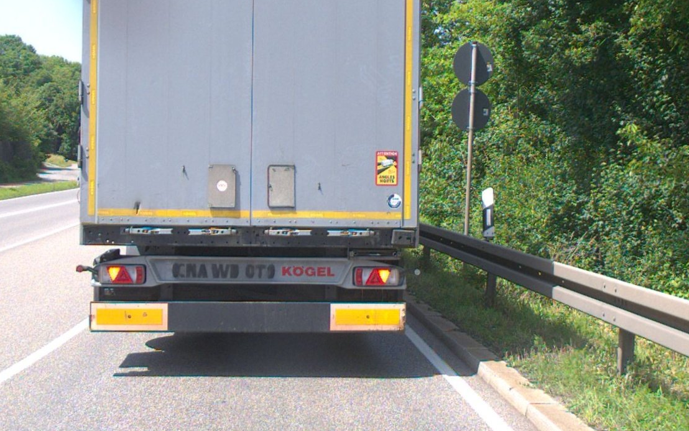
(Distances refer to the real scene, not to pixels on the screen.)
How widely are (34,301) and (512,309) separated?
5.47m

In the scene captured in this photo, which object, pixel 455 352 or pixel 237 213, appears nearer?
pixel 237 213

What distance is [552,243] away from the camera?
15.7 meters

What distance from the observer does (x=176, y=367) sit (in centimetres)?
793

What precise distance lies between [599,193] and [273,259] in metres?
5.60

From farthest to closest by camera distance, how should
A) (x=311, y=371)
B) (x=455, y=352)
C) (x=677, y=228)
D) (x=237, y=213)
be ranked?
1. (x=677, y=228)
2. (x=455, y=352)
3. (x=311, y=371)
4. (x=237, y=213)

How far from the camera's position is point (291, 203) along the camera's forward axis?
7738 millimetres

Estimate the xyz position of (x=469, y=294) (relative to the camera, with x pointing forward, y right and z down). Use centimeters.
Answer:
(1169, 144, 86)

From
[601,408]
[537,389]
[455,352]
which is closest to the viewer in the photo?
[601,408]

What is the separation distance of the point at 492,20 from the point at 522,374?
13.0m

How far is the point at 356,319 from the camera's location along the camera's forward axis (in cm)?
764

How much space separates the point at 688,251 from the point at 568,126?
432 cm

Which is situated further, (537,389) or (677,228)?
(677,228)

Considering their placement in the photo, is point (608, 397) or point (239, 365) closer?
point (608, 397)

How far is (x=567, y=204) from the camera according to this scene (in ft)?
50.7

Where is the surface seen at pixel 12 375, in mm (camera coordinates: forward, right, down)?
(7469, -2493, 1145)

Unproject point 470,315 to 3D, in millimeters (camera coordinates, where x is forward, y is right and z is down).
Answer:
(10238, 1268, 955)

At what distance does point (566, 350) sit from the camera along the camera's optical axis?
27.6 feet

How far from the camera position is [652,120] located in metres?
14.1

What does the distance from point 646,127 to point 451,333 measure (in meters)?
6.25

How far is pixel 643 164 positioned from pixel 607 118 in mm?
3186

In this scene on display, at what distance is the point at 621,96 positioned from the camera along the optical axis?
14.7 metres

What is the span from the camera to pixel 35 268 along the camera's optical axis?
15546mm
